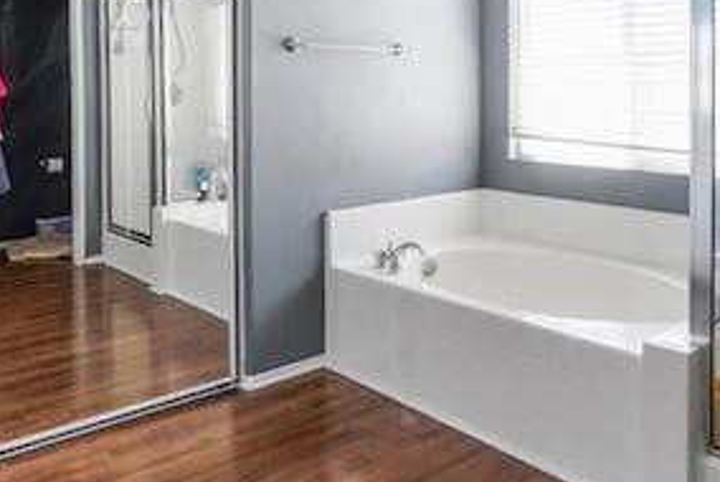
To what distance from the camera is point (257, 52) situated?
9.82 ft

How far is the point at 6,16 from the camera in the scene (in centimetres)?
260

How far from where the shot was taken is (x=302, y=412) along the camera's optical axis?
3026 mm

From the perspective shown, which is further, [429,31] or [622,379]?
[429,31]

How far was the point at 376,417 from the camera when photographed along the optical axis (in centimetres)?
298

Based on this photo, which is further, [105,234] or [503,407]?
[105,234]

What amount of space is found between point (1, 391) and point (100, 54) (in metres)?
1.40

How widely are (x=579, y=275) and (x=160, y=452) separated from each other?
1992mm

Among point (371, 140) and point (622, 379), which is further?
point (371, 140)

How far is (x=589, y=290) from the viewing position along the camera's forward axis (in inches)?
135

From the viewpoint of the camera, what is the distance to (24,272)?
291 cm

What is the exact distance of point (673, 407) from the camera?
2174mm

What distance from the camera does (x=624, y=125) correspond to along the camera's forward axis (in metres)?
3.37

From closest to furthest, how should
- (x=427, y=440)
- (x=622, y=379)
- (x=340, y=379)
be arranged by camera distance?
1. (x=622, y=379)
2. (x=427, y=440)
3. (x=340, y=379)

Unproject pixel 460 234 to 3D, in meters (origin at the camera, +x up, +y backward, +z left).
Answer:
(0.05, -3.92, -0.54)

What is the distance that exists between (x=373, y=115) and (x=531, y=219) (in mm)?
1031

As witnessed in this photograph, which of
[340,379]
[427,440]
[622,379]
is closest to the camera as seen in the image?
[622,379]

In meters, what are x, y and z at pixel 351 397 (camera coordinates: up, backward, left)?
(-0.63, -3.17, 0.04)

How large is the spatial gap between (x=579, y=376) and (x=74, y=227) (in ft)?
6.94

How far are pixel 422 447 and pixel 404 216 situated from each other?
4.05 ft

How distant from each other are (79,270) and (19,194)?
48 cm

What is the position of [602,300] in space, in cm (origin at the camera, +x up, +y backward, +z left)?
(-25, -338, -112)

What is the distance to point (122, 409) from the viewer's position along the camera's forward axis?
2992 millimetres
